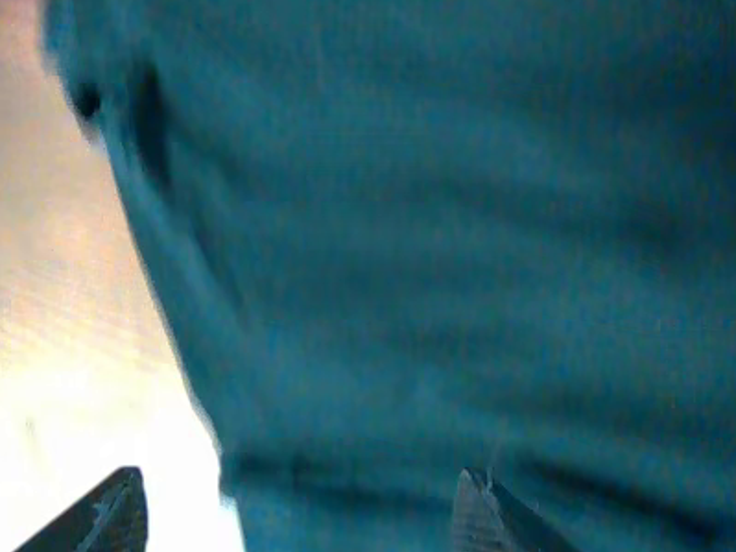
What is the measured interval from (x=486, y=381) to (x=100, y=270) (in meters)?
0.213

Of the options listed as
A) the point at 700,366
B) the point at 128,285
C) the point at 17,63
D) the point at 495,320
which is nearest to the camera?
the point at 700,366

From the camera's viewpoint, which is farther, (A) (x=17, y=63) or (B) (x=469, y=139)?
(A) (x=17, y=63)

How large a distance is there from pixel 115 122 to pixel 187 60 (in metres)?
0.055

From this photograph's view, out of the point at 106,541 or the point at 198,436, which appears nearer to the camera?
the point at 106,541

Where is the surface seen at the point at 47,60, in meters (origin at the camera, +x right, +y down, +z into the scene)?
(-0.192, -0.130, 0.341)

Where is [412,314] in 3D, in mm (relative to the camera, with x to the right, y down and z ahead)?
(18, 16, 252)

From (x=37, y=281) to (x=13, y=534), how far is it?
6.05 inches

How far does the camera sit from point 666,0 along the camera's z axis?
0.225m

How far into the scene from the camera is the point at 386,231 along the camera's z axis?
257mm

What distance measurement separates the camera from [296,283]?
272mm

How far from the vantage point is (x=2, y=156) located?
35.2 centimetres

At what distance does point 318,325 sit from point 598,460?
0.400 feet

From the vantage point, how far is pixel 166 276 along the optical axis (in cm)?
29.9

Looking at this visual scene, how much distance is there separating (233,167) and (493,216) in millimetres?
126

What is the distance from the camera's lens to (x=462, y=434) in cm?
24.1

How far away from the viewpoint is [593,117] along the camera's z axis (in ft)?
0.758

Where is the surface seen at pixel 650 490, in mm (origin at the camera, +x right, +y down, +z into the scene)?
(97, 74, 217)

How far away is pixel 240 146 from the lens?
28.5 centimetres

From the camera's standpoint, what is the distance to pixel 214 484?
0.924ft

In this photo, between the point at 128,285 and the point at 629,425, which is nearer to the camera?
the point at 629,425

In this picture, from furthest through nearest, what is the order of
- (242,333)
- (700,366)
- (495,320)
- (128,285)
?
(128,285) → (242,333) → (495,320) → (700,366)

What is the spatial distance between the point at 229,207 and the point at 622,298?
17.4 centimetres
